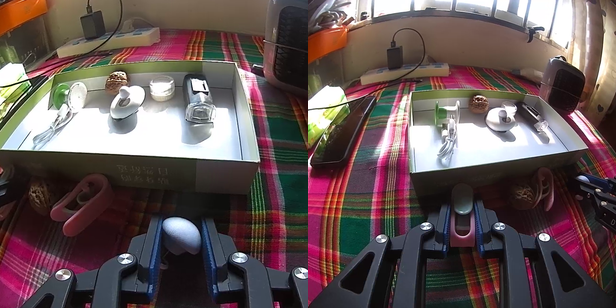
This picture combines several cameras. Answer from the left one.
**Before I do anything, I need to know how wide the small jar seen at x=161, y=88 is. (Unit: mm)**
about 26 mm

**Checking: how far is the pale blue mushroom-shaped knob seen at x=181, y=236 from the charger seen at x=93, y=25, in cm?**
about 47.3 cm

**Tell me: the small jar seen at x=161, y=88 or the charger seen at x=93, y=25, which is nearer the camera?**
the small jar

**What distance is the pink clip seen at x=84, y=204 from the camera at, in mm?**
about 125 mm

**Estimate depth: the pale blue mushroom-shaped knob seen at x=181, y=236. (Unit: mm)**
about 101 mm

